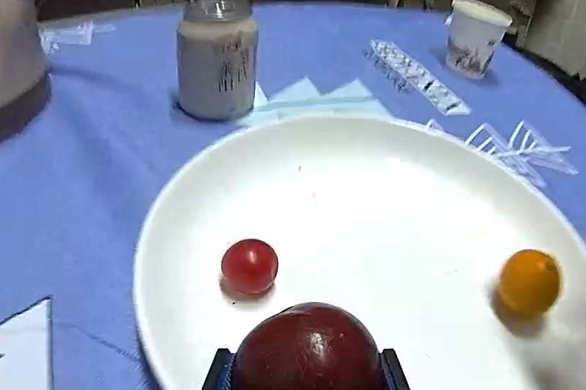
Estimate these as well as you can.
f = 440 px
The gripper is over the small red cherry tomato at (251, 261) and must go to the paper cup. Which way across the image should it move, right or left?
right
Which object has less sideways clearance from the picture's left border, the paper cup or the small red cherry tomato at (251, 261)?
the small red cherry tomato
